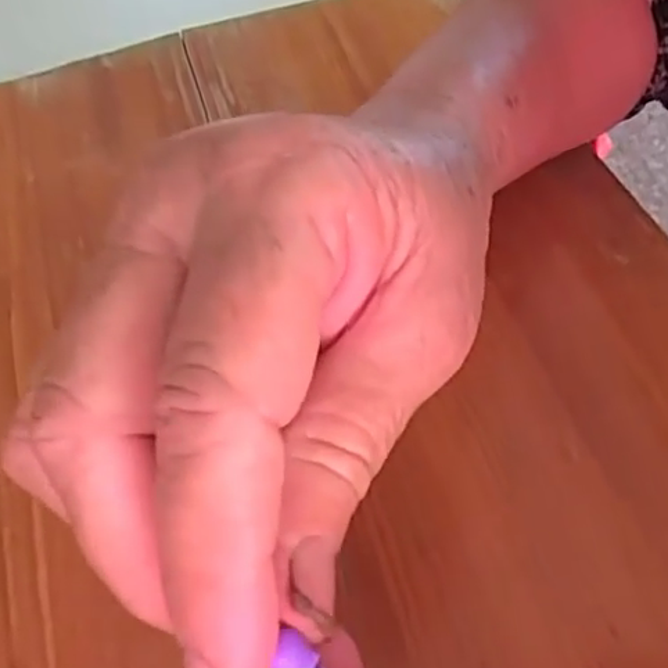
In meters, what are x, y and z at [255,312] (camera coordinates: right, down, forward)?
(-0.011, -0.003, 0.111)

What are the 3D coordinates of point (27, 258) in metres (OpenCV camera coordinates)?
(-0.119, -0.030, 0.301)

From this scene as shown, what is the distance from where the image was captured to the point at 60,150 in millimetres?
335

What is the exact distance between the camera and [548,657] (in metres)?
0.196

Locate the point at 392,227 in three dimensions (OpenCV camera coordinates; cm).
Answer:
(1.0, -1.9, 13.6)

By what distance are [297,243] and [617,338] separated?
16.8 cm

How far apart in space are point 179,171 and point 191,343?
0.114 ft

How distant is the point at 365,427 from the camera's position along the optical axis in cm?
13.5

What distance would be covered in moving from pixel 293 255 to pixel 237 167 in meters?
0.019

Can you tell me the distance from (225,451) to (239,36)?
311 millimetres

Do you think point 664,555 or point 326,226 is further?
point 664,555

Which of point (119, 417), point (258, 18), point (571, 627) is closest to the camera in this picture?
point (119, 417)

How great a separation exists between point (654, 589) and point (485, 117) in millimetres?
129

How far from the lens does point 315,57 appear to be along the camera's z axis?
1.175ft

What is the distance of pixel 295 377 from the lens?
11.4cm

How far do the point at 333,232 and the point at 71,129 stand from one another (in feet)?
0.848

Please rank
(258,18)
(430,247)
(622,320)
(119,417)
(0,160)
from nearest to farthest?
(119,417) < (430,247) < (622,320) < (0,160) < (258,18)

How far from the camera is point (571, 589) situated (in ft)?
0.671

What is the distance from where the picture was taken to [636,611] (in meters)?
0.200

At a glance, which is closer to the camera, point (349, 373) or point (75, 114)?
point (349, 373)

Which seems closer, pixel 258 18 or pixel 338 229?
pixel 338 229

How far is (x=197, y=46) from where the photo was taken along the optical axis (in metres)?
0.365

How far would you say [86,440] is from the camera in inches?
4.63
